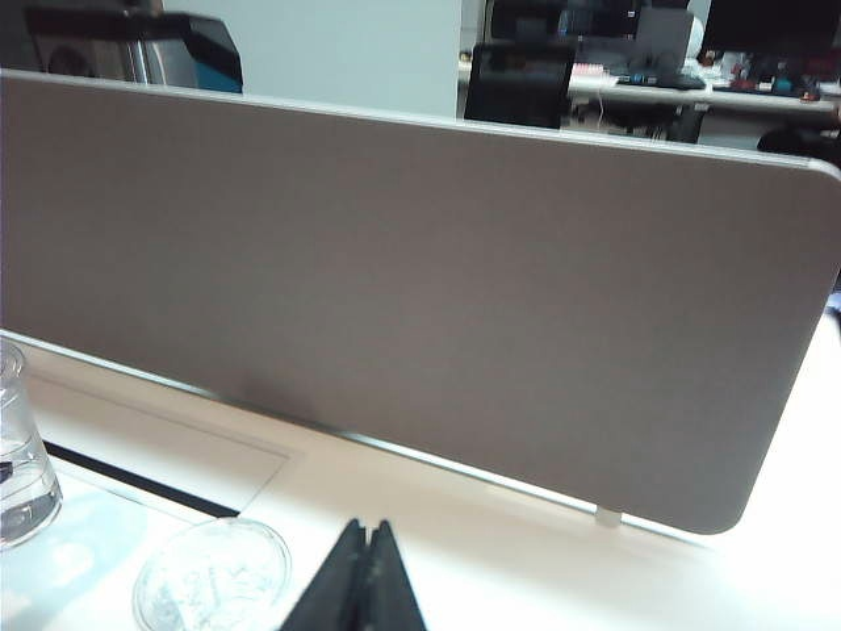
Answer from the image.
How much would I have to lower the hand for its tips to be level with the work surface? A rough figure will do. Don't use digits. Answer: three hundred sixty-three millimetres
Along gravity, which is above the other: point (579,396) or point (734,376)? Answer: point (734,376)
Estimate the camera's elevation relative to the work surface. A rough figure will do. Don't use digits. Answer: four hundred forty-two millimetres
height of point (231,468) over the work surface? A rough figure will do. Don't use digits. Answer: zero millimetres
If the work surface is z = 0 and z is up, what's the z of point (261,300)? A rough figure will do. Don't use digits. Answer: one hundred sixty millimetres
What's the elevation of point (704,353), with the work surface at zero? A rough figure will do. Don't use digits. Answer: two hundred six millimetres
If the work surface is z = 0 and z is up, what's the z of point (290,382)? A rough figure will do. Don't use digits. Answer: sixty-five millimetres
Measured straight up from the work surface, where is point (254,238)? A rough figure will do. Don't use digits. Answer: two hundred twenty-seven millimetres
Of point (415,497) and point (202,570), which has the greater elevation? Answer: point (202,570)
